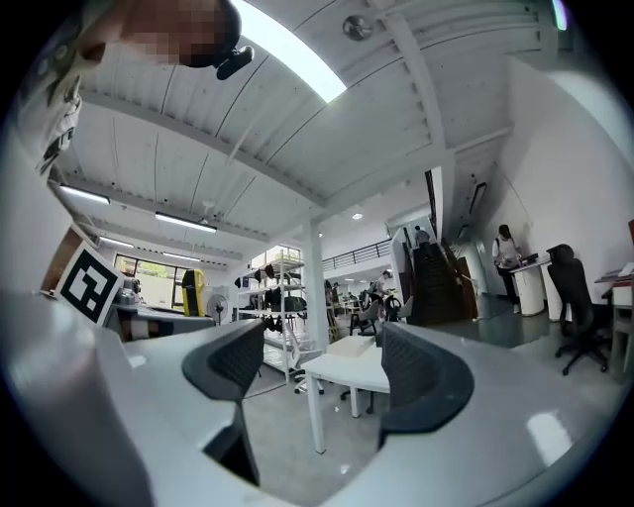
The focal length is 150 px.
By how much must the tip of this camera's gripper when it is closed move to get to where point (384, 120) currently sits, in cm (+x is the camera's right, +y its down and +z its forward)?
(72.3, -151.2, 119.1)

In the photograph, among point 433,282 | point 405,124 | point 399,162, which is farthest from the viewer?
point 433,282

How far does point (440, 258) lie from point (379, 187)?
4343 millimetres

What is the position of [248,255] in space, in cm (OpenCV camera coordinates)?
(-236.4, 22.3, 451.6)

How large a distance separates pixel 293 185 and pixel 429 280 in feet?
14.91

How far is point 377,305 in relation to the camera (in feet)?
6.96

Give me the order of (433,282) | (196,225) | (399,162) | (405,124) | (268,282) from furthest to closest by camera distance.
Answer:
(433,282) → (268,282) → (196,225) → (399,162) → (405,124)

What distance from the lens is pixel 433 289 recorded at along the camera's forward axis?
11.574 feet

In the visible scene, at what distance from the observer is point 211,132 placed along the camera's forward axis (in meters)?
1.19

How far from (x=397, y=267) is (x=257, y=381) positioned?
3.48m

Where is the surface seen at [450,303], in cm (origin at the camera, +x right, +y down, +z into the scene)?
(305.4, 129.5, 276.9)

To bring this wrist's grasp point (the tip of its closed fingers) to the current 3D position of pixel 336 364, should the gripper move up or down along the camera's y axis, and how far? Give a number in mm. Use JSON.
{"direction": "down", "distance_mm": 628}

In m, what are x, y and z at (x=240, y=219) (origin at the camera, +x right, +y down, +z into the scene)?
(-1.733, -0.635, 2.919)

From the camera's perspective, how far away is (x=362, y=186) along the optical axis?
2.14 meters

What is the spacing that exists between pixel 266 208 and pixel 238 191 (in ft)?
2.12

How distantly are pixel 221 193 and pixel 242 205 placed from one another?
1.473ft

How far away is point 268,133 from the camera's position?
4.522 feet

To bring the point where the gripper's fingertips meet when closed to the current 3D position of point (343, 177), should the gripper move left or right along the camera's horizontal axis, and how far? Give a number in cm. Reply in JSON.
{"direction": "right", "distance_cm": 34.5}

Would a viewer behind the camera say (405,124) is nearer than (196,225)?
Yes

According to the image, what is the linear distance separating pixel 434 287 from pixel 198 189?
229.38 inches

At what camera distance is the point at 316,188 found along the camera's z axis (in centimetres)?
235.7

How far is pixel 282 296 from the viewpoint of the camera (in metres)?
2.11

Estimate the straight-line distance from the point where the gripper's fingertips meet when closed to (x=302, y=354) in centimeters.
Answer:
187.7

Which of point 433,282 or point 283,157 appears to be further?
point 433,282

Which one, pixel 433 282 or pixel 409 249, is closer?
pixel 433 282

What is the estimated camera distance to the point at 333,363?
76.5cm

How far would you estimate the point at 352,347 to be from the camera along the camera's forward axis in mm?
874
